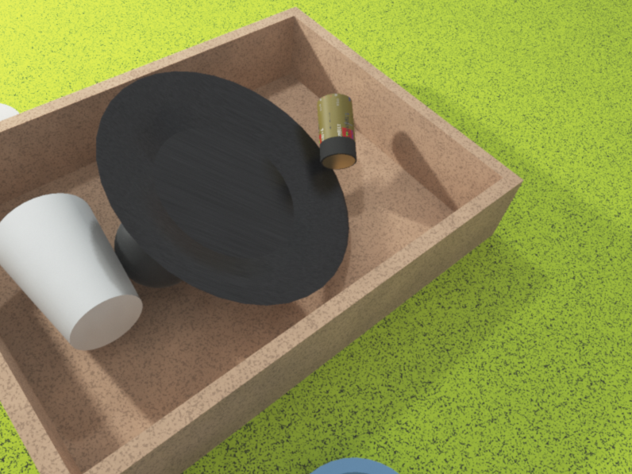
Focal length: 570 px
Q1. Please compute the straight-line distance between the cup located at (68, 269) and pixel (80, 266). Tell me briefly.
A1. That's roughly 8 millimeters.

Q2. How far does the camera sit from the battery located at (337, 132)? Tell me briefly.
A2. The battery located at (337, 132) sits about 504 millimeters away.

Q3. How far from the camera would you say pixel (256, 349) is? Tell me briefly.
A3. Pixel (256, 349) sits about 437 millimeters away.

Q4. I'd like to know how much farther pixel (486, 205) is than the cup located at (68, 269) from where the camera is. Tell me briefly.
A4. Close to 69 millimeters.

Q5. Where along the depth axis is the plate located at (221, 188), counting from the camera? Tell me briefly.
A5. The depth is 462 millimeters.

